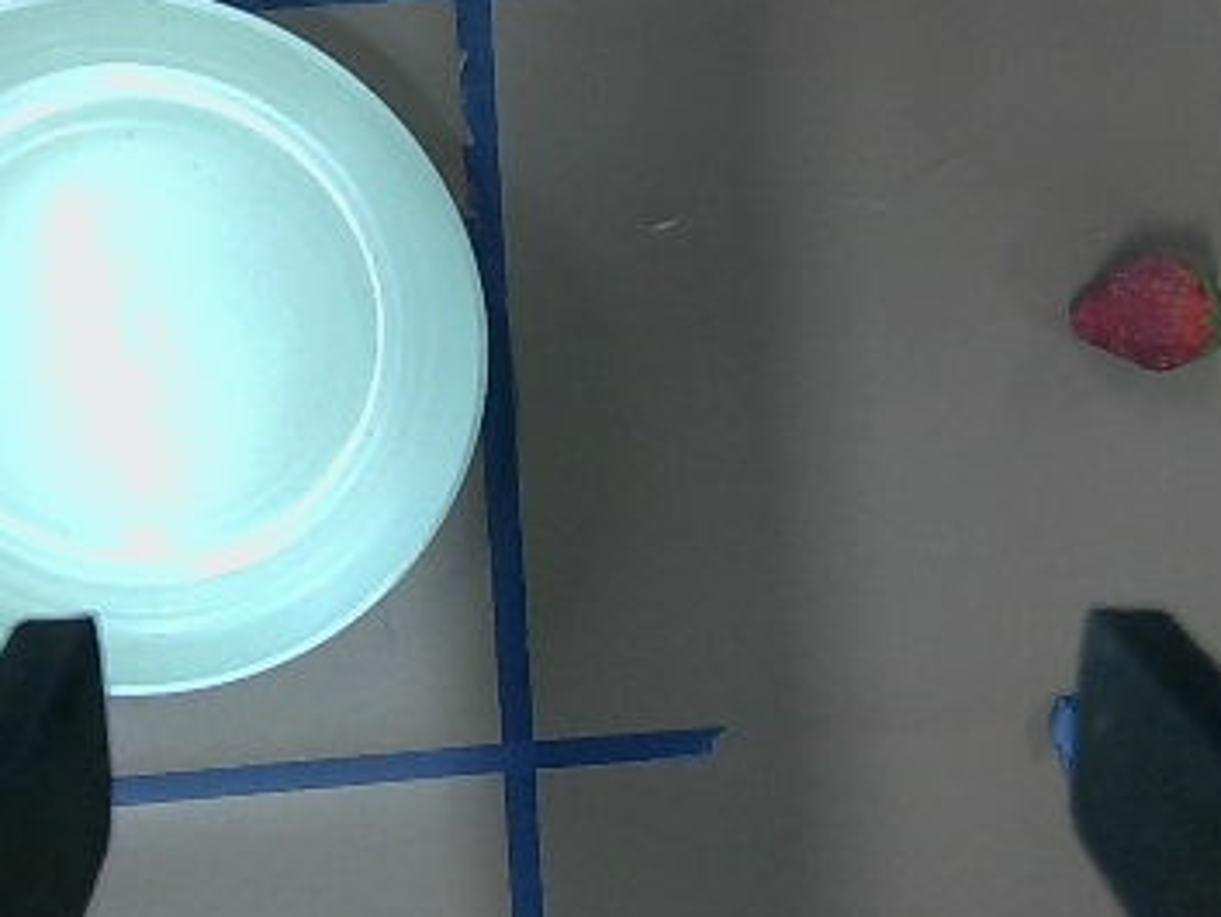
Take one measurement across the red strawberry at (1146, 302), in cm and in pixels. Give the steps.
Actual size ≈ 3.1 cm
Opposite edges: (1146, 257), (1146, 368)
Size in the image = 368 - 257 = 111 px
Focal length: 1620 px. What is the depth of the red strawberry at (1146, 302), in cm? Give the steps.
Distance = focal length · actual size / size in the image = 1620 · 3.1 / 111 = 45.2 cm
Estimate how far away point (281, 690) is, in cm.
48.8
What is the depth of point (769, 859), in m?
0.510
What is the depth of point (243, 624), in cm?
46.7
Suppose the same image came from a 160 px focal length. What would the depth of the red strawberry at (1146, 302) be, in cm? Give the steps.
Distance = focal length · actual size / size in the image = 160 · 3.1 / 111 = 4.5 cm
